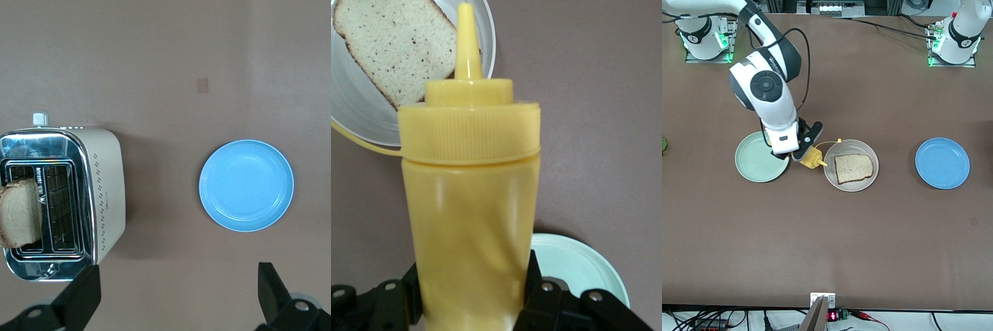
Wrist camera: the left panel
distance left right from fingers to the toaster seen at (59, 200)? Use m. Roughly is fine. left 0.22 m
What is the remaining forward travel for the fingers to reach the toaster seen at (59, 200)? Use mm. 280 mm
